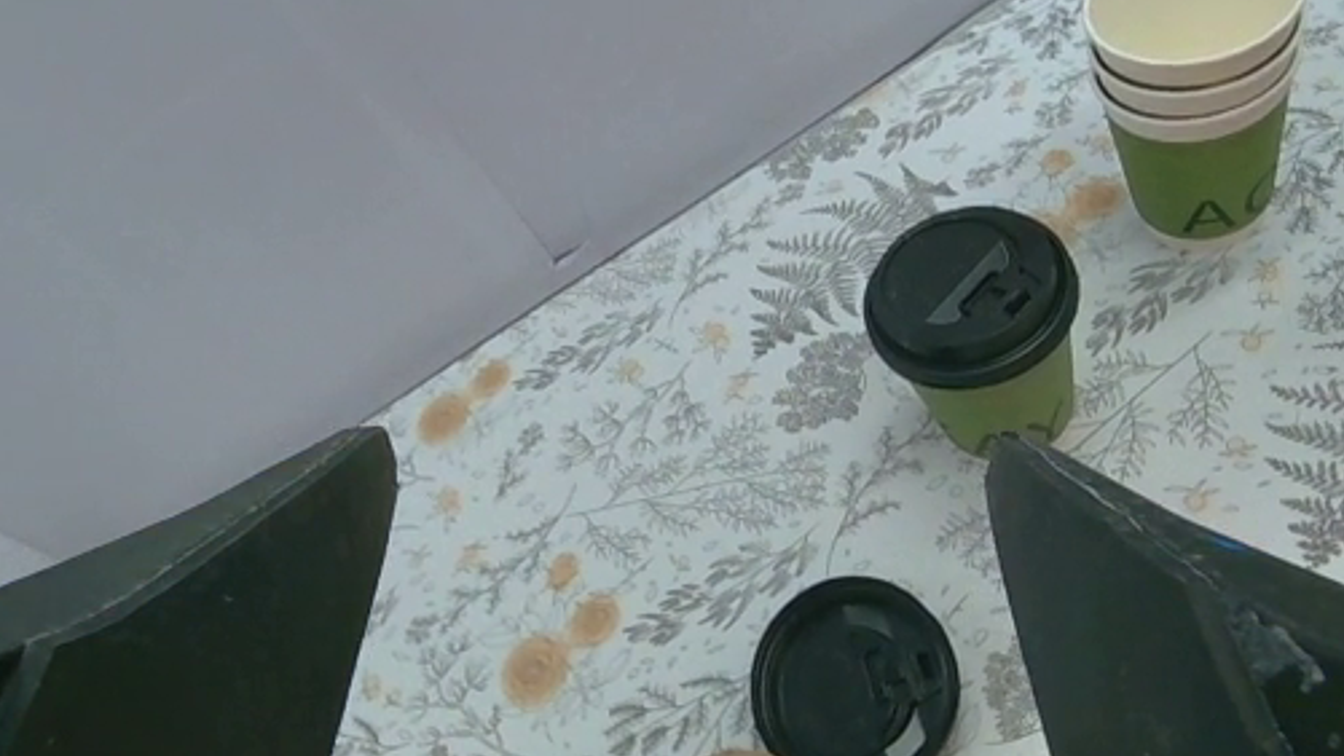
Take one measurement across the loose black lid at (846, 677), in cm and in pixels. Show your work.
Real span ≈ 9.3 cm
Edges: (770, 626), (943, 743)
Span in the image = sqrt((943 - 770)^2 + (743 - 626)^2) = 209 px
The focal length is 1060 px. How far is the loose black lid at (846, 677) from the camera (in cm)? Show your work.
Depth = focal length * real span / span in the image = 1060 * 9.3 / 209 = 47.2 cm
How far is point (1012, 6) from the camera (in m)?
0.700
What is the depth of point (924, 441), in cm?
54.2
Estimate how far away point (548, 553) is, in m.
0.598
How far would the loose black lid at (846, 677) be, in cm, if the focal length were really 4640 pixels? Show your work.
Depth = focal length * real span / span in the image = 4640 * 9.3 / 209 = 206.5 cm
